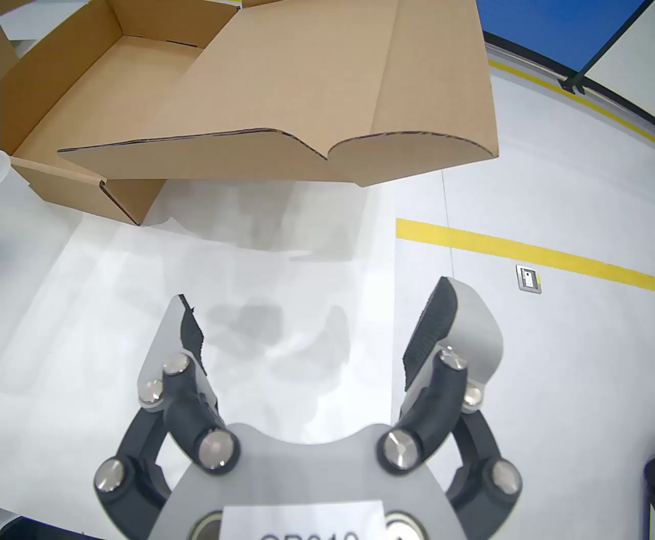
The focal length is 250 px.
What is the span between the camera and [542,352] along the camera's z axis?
0.921 meters

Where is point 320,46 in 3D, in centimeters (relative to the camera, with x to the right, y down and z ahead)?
(-0.1, -20.1, 21.3)

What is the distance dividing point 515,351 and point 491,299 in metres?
0.208

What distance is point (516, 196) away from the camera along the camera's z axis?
114.3 cm

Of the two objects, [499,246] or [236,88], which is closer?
[236,88]

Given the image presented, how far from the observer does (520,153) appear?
4.031 feet

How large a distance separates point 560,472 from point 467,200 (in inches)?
42.71

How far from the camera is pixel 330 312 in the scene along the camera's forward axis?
24.5cm

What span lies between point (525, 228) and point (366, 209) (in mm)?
1223

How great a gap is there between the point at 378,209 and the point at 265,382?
221mm

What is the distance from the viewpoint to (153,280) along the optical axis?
9.21 inches

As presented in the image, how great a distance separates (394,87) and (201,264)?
22.5cm

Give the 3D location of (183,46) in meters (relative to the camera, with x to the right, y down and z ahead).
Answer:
(-0.214, -0.344, 0.358)

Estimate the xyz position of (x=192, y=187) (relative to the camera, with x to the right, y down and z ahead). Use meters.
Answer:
(-0.145, -0.089, 0.273)

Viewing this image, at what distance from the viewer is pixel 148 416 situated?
7.7cm

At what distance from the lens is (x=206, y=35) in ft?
1.126

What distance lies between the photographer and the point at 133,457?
0.067 metres

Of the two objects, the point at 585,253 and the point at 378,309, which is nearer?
the point at 378,309

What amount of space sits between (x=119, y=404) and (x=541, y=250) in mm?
1516

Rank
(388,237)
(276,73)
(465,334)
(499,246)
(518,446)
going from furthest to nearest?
1. (499,246)
2. (518,446)
3. (388,237)
4. (276,73)
5. (465,334)

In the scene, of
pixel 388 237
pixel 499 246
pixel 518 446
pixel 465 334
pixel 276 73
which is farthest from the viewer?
pixel 499 246

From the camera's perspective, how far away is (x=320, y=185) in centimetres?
29.7
